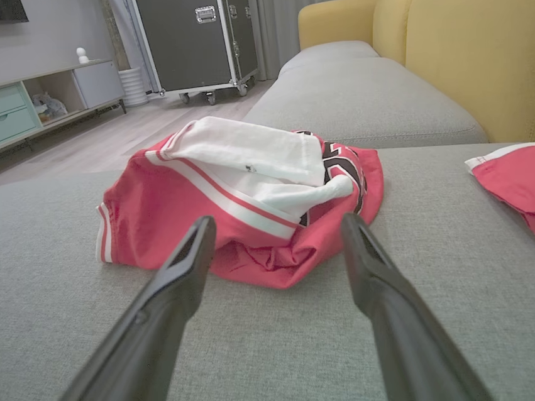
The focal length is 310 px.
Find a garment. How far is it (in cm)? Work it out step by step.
Position in the image: (266, 178)
Edges: (228, 278), (251, 124)
Apparent size = sqrt((251 - 228)^2 + (278 - 124)^2) = 156 px
True size ≈ 12.2 cm
Distance = focal length * true size / apparent size = 310 * 12.2 / 156 = 24.2 cm
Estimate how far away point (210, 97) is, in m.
2.767
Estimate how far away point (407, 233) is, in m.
0.266
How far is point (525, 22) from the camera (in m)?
0.517
